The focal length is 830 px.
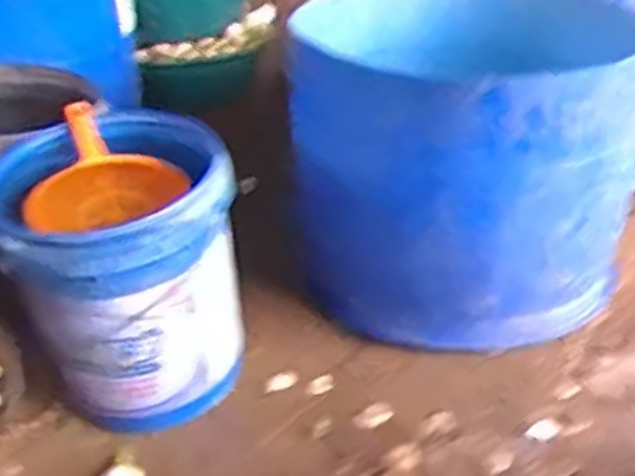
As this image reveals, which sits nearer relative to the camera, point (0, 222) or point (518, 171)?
point (0, 222)

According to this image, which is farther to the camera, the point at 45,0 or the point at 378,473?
the point at 45,0

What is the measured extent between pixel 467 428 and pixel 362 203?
40.4cm

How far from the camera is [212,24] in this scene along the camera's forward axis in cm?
221.3

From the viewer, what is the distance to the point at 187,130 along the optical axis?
52.20 inches

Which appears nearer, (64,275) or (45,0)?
(64,275)

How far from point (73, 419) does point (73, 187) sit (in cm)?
36.9

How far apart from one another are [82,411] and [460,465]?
533mm

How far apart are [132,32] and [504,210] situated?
1.055 m

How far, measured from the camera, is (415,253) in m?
1.348

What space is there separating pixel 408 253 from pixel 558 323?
283 millimetres

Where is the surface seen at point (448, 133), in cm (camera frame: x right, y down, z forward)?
(19.4, -15.4, 122.2)

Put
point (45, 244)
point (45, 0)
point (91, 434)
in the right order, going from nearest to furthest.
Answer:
point (45, 244)
point (91, 434)
point (45, 0)

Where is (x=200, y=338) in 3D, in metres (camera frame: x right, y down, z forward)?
(-0.164, 0.141, 1.178)

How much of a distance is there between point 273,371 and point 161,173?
365 millimetres

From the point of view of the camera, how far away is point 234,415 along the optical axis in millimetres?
1260

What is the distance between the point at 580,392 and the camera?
1.299m

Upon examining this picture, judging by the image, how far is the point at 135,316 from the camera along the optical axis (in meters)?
1.093

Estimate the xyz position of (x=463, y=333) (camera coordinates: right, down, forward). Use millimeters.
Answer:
(237, 155, 1346)

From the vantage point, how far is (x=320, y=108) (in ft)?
4.362

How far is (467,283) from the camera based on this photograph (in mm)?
1313

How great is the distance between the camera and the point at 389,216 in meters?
1.358

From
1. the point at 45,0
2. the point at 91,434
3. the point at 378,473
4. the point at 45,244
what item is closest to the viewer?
the point at 45,244
